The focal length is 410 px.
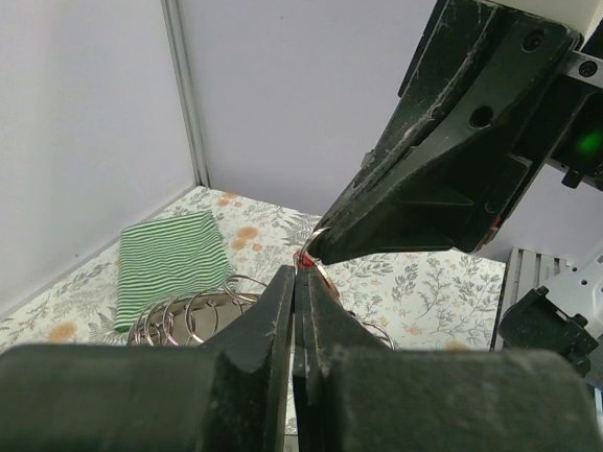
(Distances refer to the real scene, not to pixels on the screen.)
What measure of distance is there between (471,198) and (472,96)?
47mm

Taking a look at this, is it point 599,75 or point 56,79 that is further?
point 56,79

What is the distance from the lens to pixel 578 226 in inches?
27.13

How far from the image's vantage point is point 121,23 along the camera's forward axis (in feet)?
2.43

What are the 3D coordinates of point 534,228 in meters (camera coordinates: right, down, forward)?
(0.420, 0.004, 0.725)

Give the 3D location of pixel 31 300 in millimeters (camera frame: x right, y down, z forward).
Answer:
(-458, 126, 686)

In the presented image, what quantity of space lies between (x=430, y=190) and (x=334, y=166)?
686 mm

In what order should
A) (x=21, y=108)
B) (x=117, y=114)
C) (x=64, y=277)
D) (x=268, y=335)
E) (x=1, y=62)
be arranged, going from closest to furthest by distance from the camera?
(x=268, y=335) → (x=1, y=62) → (x=21, y=108) → (x=64, y=277) → (x=117, y=114)

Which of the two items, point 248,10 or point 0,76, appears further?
point 248,10

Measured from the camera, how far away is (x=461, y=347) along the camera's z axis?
0.57 metres

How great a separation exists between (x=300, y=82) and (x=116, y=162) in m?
0.40

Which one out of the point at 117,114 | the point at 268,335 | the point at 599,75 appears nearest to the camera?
the point at 268,335

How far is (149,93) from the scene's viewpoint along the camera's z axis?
838mm

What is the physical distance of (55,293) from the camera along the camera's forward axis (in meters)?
0.70

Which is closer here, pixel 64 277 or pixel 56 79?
pixel 56 79

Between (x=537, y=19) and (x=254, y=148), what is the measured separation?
810 mm

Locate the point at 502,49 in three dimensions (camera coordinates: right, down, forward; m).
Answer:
(0.075, -0.066, 0.150)

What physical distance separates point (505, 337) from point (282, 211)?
0.54m

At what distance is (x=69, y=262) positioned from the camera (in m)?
0.76

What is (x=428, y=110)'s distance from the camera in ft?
0.52

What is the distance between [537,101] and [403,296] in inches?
21.09

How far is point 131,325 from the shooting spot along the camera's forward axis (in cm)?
61.4

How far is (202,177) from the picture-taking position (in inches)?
40.58
